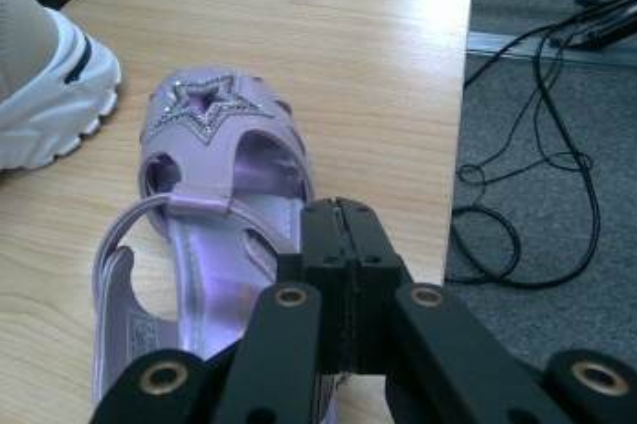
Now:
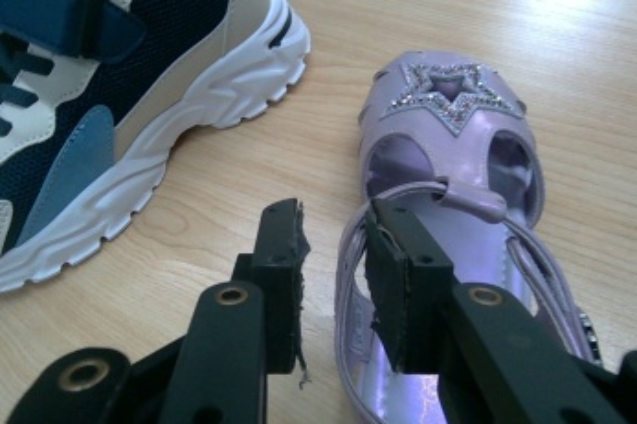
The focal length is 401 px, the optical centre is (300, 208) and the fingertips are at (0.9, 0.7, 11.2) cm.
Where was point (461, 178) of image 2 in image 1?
[204, 182]
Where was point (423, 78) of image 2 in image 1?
[180, 94]
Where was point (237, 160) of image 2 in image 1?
[50, 198]
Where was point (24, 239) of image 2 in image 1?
out of view
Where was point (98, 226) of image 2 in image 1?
out of view
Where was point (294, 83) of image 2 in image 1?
[107, 114]
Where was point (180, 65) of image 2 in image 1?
out of view
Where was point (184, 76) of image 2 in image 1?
out of view
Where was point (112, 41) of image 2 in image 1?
out of view
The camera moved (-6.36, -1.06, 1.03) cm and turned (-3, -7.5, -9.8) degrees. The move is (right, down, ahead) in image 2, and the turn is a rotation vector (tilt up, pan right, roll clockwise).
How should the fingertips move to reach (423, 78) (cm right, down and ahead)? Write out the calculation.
Match in image 1: (180, 94)
Lens distortion: small
Without the rotation = (180, 94) rotated by (3, 7.5, 9.8) degrees = (256, 60)
Parallax in x = 256 - 423 = -167 px
Pixels from centre = 256 - 300 = -44 px
Depth = (focal length * move right - pixels from centre * move ahead) / parallax = (401 * (-6.36) - (-44) * 1.03) / (-167) = (-2550.36 - (-45.32)) / (-167) = -2505.04 / (-167) = 15.0 cm
Right of the camera = (x - centre x) * depth / focal length = (423 - 300) * 15.0 / 401 = 4.6 cm
Down from the camera = (y - centre y) * depth / focal length = (78 - 208) * 15.0 / 401 = -4.9 cm
From the fingertips = (right, down, depth) - fingertips = (4.6, -4.9, 15.0) - (0.9, 0.7, 11.2) = (3.7, -5.6, 3.8) cm
Is that point where the fingertips would close? no
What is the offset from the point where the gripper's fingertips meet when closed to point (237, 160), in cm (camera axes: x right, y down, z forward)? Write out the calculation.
Match in image 1: (50, 198)
Lens distortion: small
Without the rotation = (50, 198) rotated by (3, 7.5, 9.8) degrees = (123, 143)
Parallax in x = 123 - 237 = -114 px
Pixels from centre = 123 - 300 = -177 px
Depth = (focal length * move right - pixels from centre * move ahead) / parallax = (401 * (-6.36) - (-177) * 1.03) / (-114) = (-2550.36 - (-182.31)) / (-114) = -2368.05 / (-114) = 20.8 cm
Right of the camera = (x - centre x) * depth / focal length = (237 - 300) * 20.8 / 401 = -3.3 cm
Down from the camera = (y - centre y) * depth / focal length = (160 - 208) * 20.8 / 401 = -2.5 cm
From the fingertips = (right, down, depth) - fingertips = (-3.3, -2.5, 20.8) - (0.9, 0.7, 11.2) = (-4.2, -3.2, 9.6) cm
Is that point where the fingertips would close? no
